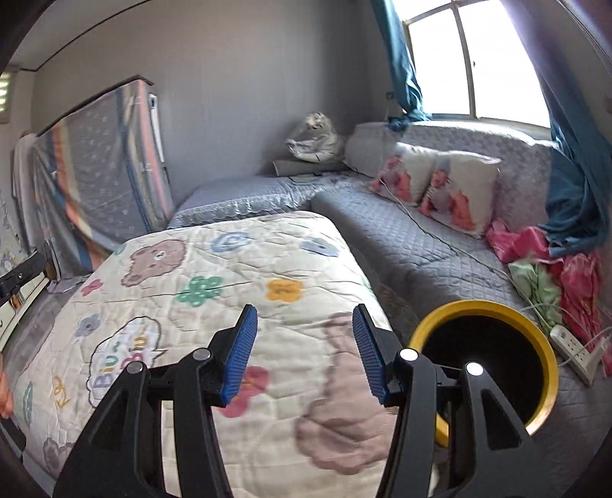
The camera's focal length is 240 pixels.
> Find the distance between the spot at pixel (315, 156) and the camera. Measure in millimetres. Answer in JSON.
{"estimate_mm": 2112}
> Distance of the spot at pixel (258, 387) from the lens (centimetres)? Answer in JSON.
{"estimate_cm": 22.1}
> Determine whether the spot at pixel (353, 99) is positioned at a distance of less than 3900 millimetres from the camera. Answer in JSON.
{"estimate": true}
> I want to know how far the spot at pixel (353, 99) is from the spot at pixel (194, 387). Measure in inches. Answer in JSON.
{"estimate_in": 110.2}
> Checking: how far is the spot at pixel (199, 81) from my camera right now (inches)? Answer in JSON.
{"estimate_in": 67.8}
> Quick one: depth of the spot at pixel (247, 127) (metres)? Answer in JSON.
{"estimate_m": 2.088}
